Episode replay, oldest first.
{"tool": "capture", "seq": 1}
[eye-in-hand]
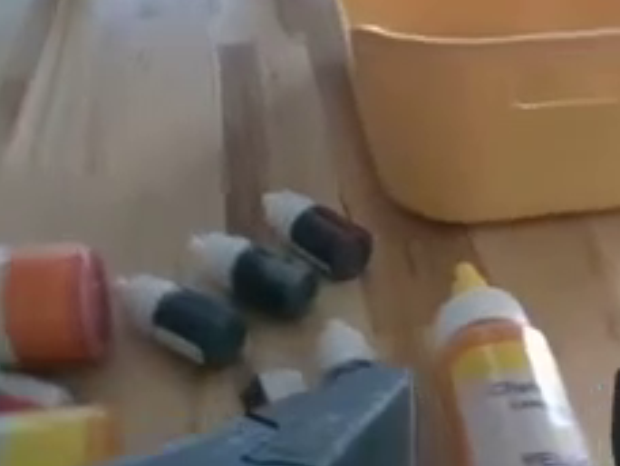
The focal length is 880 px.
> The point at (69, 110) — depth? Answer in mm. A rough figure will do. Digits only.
413
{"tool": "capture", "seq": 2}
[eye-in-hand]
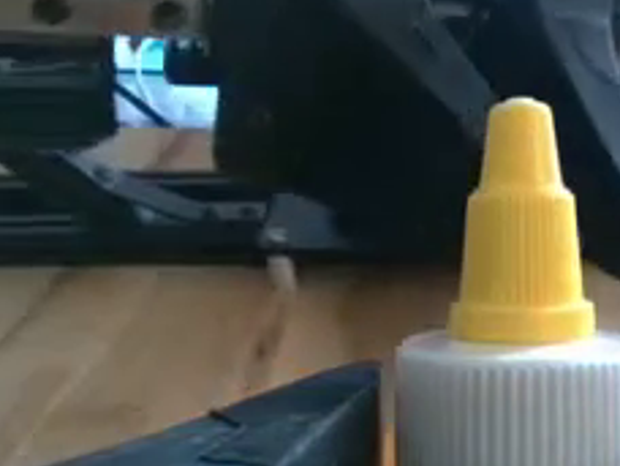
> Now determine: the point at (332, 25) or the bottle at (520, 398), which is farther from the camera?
point at (332, 25)
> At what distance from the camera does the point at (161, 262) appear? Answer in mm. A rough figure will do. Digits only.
465
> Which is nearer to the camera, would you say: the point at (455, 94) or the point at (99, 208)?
point at (455, 94)
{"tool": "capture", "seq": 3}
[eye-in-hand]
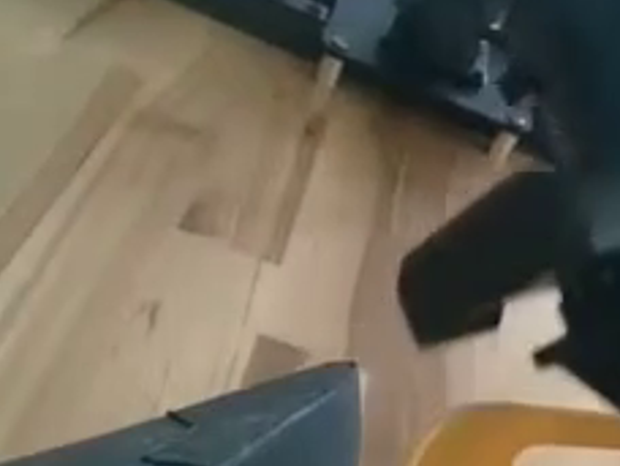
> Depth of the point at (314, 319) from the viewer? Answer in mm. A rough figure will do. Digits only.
346
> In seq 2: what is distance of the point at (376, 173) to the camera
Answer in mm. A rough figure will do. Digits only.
155
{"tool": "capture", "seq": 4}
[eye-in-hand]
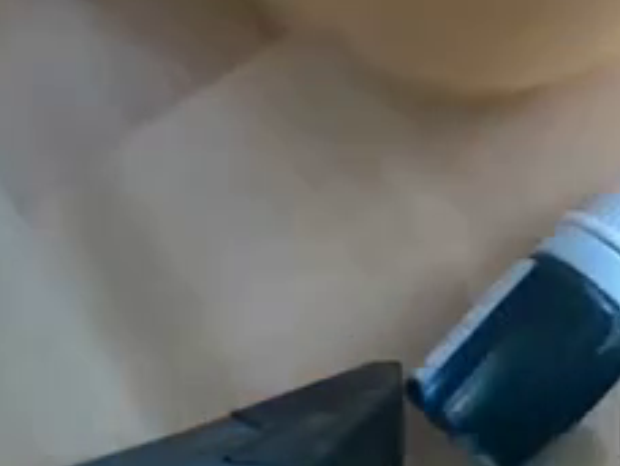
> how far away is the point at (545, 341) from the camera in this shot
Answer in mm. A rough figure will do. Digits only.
97
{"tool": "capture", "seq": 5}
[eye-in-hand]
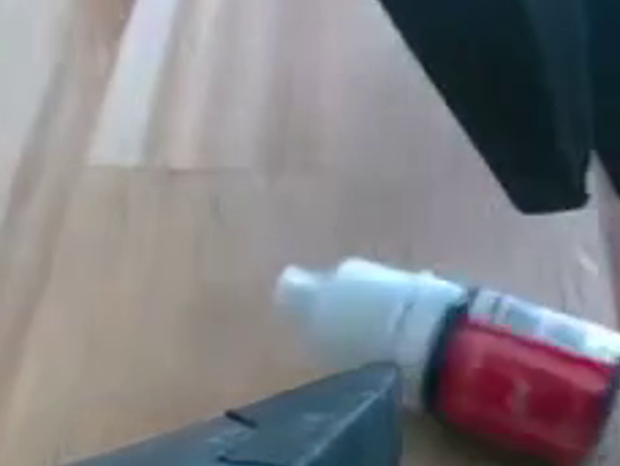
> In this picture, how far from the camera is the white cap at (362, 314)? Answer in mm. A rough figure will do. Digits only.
121
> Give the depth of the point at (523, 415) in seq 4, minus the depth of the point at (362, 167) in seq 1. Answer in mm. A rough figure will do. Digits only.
-264
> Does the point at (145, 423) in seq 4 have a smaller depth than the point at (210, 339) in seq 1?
yes
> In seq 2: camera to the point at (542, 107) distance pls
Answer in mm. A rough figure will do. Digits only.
97
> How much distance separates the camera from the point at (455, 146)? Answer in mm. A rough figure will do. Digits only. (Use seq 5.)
153
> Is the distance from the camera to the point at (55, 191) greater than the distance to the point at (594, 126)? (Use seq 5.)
yes
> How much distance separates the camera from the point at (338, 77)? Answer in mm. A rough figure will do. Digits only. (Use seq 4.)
123
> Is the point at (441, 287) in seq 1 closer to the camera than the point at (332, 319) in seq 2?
yes
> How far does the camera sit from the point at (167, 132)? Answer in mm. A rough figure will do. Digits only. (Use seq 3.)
408
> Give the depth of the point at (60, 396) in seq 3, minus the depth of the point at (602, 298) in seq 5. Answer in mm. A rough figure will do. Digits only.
152
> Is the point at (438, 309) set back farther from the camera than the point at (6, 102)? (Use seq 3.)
no
